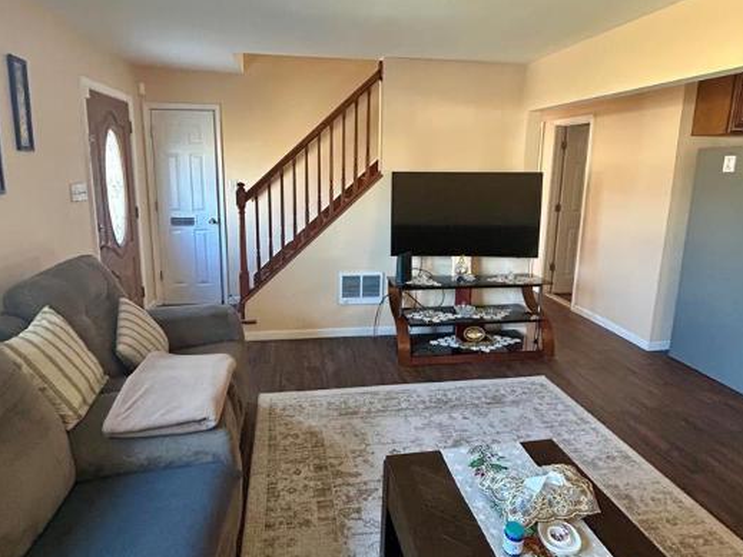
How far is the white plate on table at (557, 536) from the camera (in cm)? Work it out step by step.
Edges: (538, 538), (581, 538)
Actual size ≈ 12.5 cm
Apparent size = 581 - 538 = 43 px
Focal length ≈ 450 px
Depth = focal length * actual size / apparent size = 450 * 12.5 / 43 = 130.8 cm
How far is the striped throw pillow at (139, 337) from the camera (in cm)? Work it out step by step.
Edges: (129, 299), (129, 369)
Actual size ≈ 34.4 cm
Apparent size = 369 - 299 = 70 px
Depth = focal length * actual size / apparent size = 450 * 34.4 / 70 = 221.1 cm
